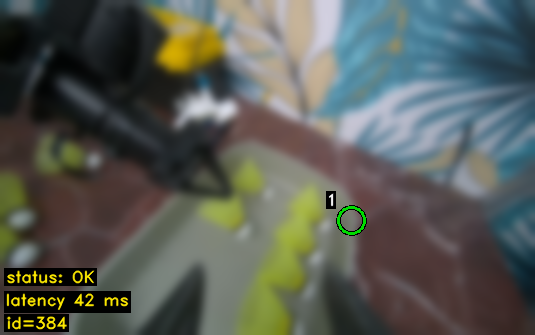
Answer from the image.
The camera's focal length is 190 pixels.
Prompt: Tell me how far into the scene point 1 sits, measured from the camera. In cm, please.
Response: 30.4

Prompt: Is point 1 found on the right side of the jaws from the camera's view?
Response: Yes.

